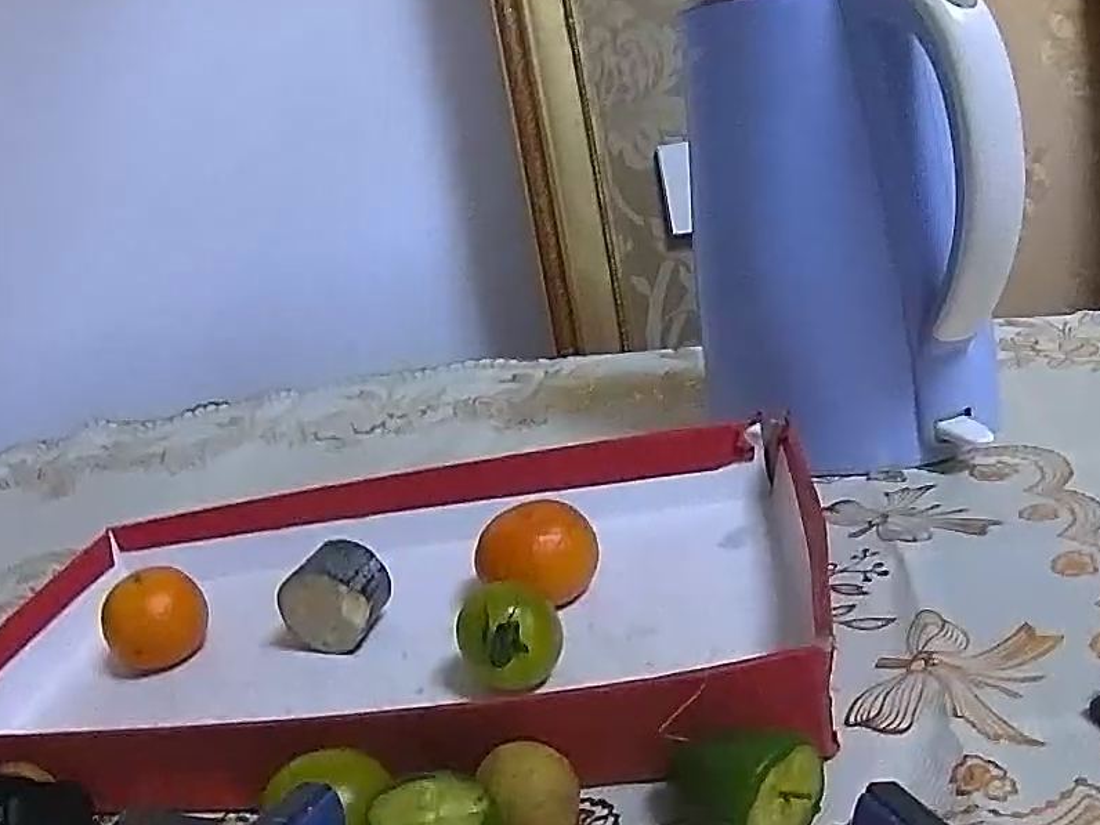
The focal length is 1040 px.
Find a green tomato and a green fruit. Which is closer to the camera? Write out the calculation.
Green tomato: pixel (509, 626), depth ≈ 31.2 cm
Green fruit: pixel (753, 789), depth ≈ 23.1 cm
Comparison: 23.1 < 31.2
Closer: green fruit
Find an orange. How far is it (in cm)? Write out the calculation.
Pixel: (539, 546)
Endpoints: (485, 528), (598, 566)
Apparent span = √((598 − 485)² + (566 − 528)²) = 119 px
True span ≈ 4.3 cm
Depth = focal length × true span ÷ apparent span = 1040 × 4.3 ÷ 119 = 37.6 cm
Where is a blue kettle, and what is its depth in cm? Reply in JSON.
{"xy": [854, 102], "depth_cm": 40.5}
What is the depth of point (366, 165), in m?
1.03
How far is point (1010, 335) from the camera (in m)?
0.64
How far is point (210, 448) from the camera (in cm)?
68.9
